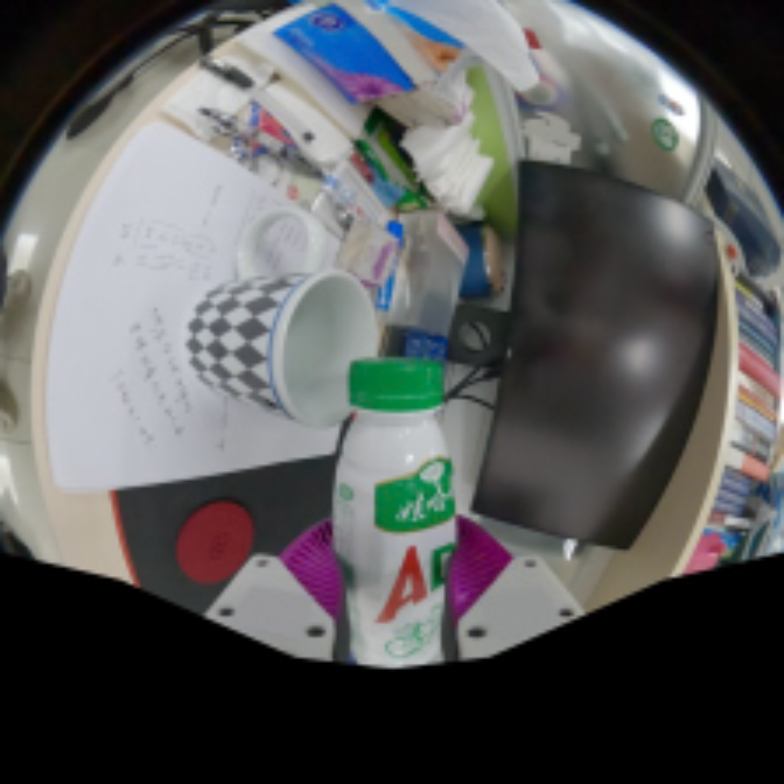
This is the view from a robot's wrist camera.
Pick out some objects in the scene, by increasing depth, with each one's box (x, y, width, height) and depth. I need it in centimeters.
black red mouse pad: [116, 455, 220, 157]; 17.2 cm
checkered cup: [186, 270, 192, 157]; 19.1 cm
black monitor: [472, 161, 249, 389]; 30.2 cm
blue tissue package: [402, 329, 46, 31]; 44.1 cm

